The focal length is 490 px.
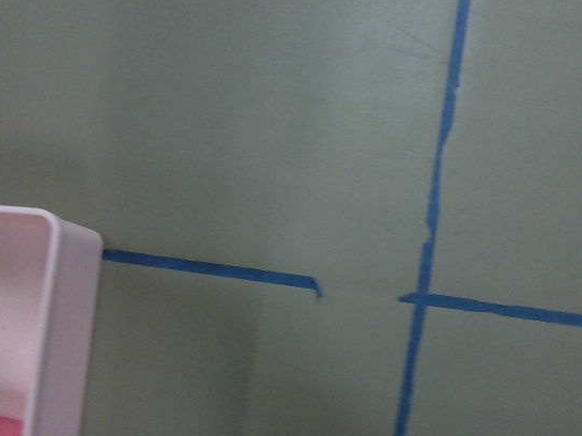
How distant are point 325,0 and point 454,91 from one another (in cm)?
13.3

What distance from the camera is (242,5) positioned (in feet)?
1.385

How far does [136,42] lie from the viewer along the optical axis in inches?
16.52

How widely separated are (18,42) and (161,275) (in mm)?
233

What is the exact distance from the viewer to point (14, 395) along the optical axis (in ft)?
1.303

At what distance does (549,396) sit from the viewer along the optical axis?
1.313 ft

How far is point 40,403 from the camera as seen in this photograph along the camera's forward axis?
309mm

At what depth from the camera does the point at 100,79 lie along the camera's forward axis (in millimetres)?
417

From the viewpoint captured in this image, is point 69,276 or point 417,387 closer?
point 69,276

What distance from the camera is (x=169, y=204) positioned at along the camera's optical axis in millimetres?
410

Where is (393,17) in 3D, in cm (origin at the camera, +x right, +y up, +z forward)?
(8.6, 17.0, 42.2)

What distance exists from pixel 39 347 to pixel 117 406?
0.122m

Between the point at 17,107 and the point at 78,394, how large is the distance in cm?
24.3

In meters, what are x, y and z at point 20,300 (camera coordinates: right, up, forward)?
(-0.222, -0.068, 0.402)

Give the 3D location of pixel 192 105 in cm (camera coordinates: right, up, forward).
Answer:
(-8.3, 9.5, 41.6)

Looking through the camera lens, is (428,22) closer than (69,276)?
No

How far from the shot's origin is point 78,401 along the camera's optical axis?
386 mm

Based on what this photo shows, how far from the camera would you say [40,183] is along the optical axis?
411mm

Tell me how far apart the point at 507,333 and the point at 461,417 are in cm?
7.7

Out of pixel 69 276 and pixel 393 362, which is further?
pixel 393 362

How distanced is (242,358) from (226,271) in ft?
0.235
